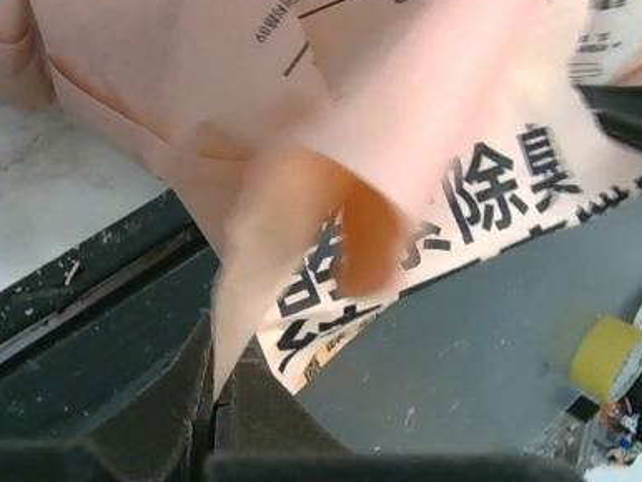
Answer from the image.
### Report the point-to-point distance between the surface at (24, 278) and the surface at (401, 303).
25.6 centimeters

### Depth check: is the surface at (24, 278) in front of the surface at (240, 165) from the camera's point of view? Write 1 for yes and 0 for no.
0

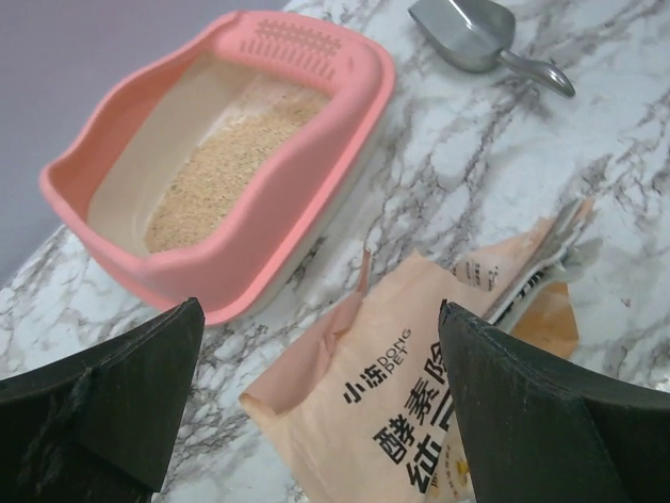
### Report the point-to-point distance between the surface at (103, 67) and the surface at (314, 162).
34.4 centimeters

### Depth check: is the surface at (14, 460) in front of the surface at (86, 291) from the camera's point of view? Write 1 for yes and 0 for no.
1

